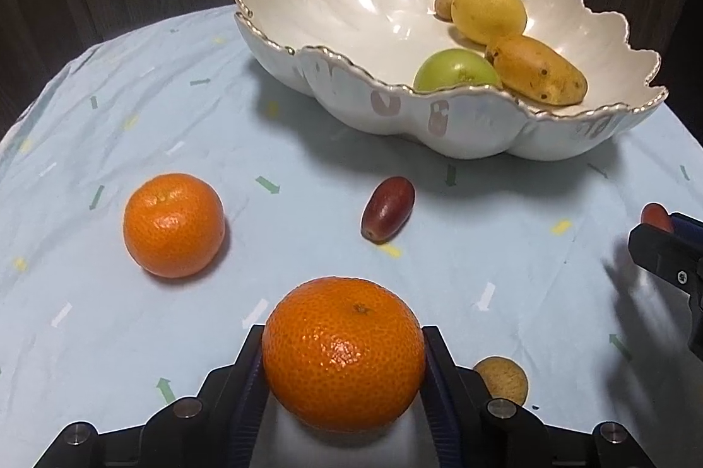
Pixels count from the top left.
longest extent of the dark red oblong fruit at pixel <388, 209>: 3 centimeters
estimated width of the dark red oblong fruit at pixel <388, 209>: 2 centimeters
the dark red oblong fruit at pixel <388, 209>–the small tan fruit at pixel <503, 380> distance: 9 centimeters
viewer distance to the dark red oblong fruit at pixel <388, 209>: 17 centimeters
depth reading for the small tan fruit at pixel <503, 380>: 12 centimeters
